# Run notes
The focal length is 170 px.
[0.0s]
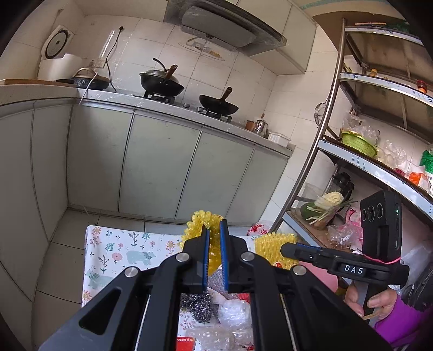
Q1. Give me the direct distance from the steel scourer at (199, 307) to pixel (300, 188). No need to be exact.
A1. 69 centimeters

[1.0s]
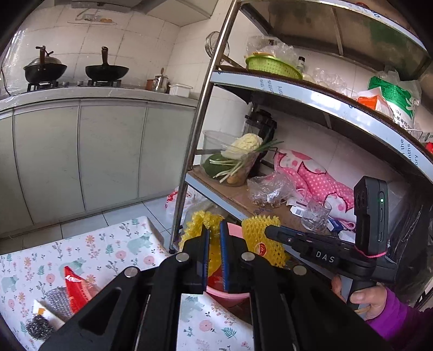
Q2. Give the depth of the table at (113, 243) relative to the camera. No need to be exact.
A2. 29 centimeters

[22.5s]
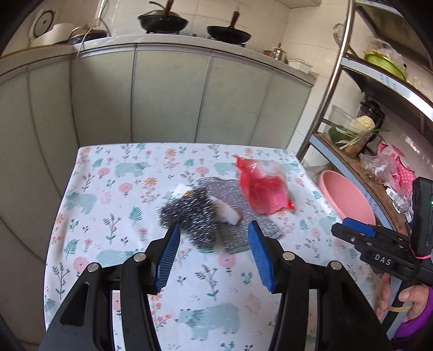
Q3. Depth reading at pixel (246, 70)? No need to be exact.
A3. 78 centimeters

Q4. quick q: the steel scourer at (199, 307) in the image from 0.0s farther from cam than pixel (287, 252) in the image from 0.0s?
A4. yes

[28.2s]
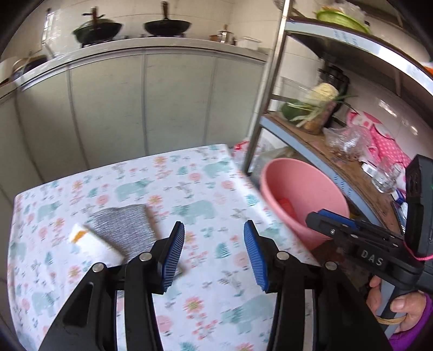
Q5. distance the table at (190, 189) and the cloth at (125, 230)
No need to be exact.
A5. 13 centimeters

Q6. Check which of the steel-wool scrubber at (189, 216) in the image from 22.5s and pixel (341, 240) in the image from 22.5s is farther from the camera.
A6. pixel (341, 240) in the image from 22.5s

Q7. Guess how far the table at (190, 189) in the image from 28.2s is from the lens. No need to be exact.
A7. 28 centimeters

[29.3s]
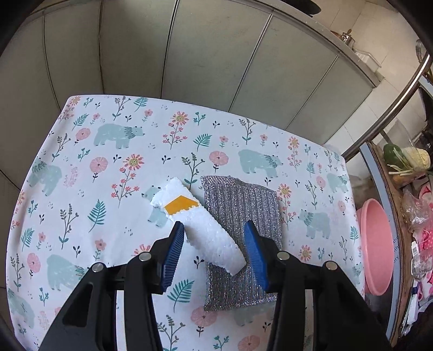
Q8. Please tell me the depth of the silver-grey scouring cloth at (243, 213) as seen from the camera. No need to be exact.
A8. 16 centimeters

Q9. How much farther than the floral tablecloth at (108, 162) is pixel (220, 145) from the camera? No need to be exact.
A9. 5 centimeters

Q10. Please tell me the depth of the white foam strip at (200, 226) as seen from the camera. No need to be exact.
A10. 13 centimeters

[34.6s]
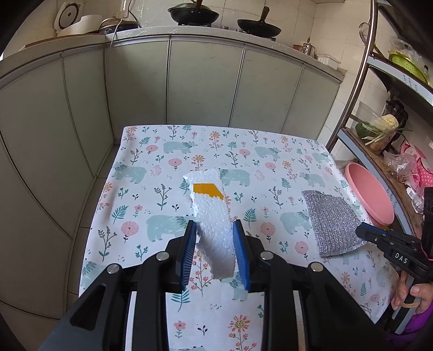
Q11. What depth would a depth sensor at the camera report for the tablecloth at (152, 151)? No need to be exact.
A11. 29 centimeters

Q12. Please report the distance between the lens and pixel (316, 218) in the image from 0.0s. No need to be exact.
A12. 65 centimeters

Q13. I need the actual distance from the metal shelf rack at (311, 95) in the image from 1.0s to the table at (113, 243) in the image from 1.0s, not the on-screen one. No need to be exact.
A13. 56 centimeters

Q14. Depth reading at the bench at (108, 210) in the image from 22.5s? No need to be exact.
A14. 19 centimeters

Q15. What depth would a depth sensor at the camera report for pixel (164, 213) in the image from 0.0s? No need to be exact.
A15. 108 centimeters

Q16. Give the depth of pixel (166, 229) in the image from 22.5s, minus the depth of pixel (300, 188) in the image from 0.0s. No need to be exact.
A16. -53 centimeters

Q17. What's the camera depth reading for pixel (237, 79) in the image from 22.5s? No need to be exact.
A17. 80 centimeters

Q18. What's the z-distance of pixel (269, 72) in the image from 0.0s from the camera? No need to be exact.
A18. 141 centimeters

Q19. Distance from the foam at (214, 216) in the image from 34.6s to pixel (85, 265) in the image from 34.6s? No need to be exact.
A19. 16 centimeters

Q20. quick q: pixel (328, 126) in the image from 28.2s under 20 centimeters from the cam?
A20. no

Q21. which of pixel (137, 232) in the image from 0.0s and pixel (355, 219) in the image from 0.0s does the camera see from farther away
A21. pixel (355, 219) in the image from 0.0s

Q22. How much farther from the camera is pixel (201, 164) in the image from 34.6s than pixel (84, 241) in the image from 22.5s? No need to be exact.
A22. 13 centimeters

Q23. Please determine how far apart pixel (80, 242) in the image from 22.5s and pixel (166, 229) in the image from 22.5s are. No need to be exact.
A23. 12 centimeters

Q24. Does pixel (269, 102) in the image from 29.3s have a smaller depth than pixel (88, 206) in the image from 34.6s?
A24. no

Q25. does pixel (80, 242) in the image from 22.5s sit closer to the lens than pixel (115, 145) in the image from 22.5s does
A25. yes

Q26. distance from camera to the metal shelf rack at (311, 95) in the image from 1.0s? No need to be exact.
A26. 31 centimeters

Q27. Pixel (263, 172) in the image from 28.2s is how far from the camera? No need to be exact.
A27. 32 centimeters

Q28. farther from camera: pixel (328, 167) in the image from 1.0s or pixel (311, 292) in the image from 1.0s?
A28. pixel (328, 167) in the image from 1.0s

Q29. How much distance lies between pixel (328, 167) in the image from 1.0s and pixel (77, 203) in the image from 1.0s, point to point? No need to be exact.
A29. 134 centimeters

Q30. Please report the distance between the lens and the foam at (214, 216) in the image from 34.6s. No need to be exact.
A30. 13 centimeters

